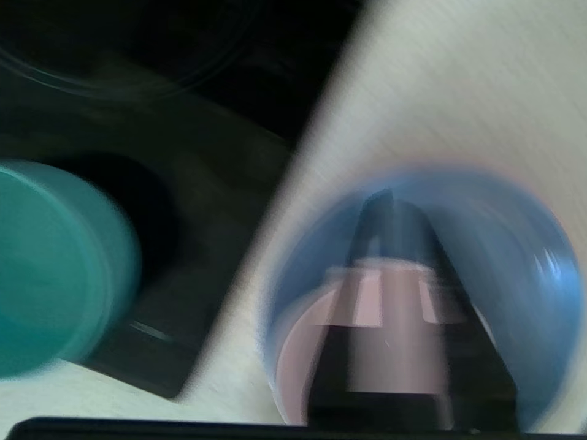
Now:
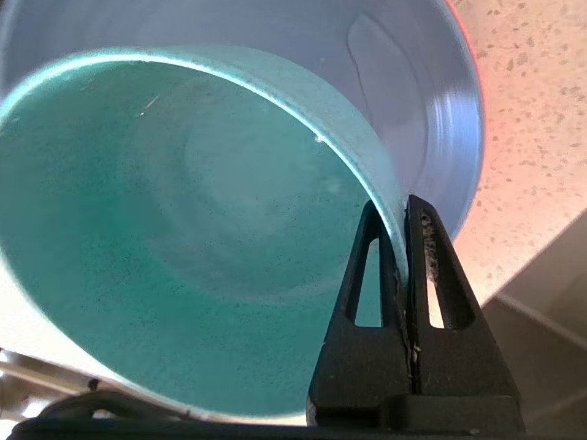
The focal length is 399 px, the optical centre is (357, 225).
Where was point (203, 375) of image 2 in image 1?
out of view
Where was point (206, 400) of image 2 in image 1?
out of view
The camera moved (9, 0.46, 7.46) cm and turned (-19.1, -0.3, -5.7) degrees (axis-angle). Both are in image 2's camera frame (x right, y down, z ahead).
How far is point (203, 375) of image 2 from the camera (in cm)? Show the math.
Match in image 1: out of view, so can't triangulate
Depth ≈ 17.2 cm
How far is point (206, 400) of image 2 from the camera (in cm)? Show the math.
Match in image 1: out of view, so can't triangulate
Depth ≈ 16.3 cm
